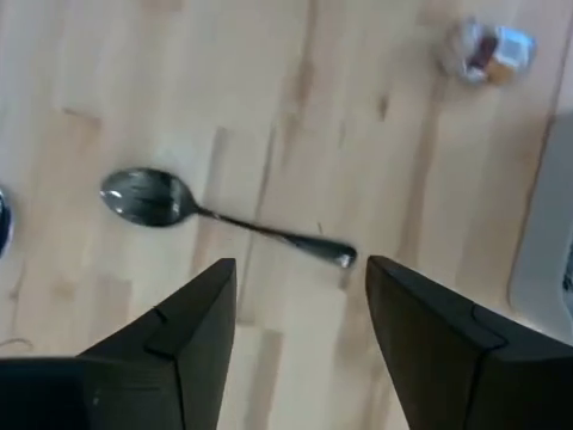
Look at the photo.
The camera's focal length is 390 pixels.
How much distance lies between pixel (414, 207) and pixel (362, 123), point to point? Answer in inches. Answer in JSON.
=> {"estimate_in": 3.2}
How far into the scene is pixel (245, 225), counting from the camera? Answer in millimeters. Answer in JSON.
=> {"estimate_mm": 311}
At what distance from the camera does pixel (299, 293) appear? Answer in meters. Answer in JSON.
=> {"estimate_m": 0.321}
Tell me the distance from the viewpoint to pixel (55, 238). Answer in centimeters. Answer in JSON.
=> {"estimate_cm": 30.2}
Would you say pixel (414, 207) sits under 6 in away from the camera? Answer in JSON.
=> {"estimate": false}
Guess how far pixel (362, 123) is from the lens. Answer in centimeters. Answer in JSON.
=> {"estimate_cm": 31.4}
